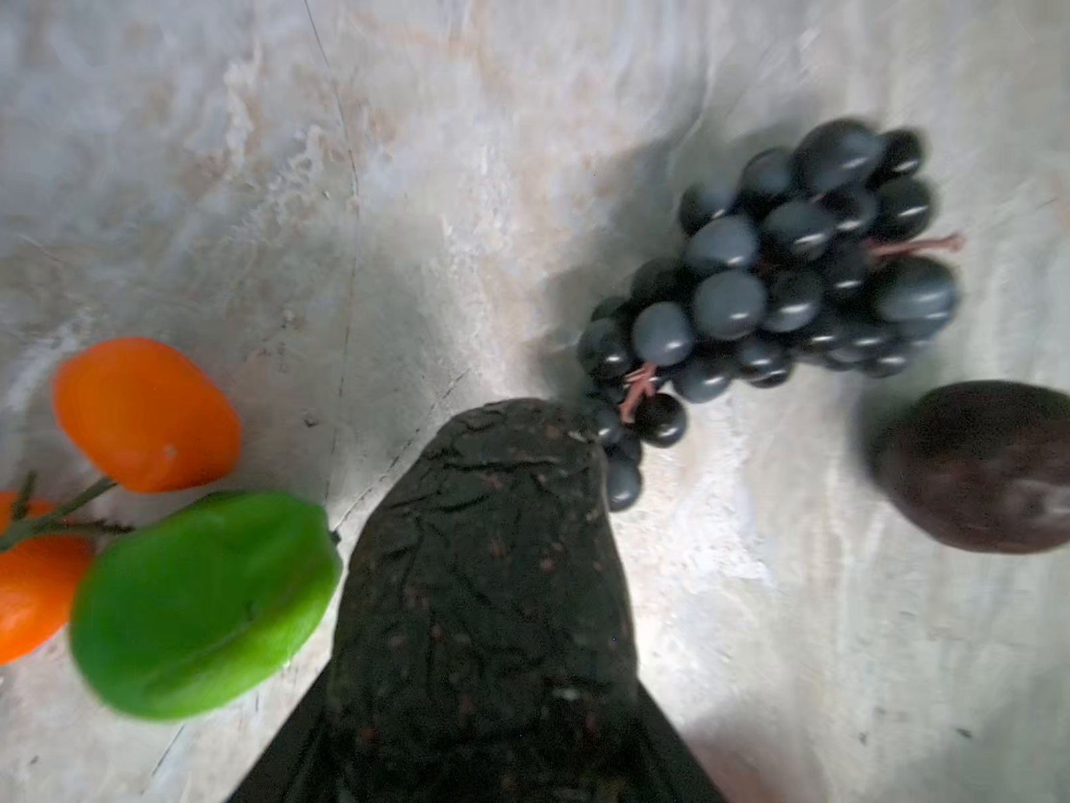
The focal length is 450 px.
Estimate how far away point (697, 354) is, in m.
0.138
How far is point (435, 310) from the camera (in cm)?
15.9
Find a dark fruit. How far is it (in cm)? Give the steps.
Position in the image: (994, 461)
Edges: (991, 551), (1001, 381)
Apparent size = √((1001 − 991)² + (551 − 381)²) = 170 px
True size ≈ 5.7 cm
Depth = focal length × true size ÷ apparent size = 450 × 5.7 ÷ 170 = 15.1 cm
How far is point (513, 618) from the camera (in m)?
0.066
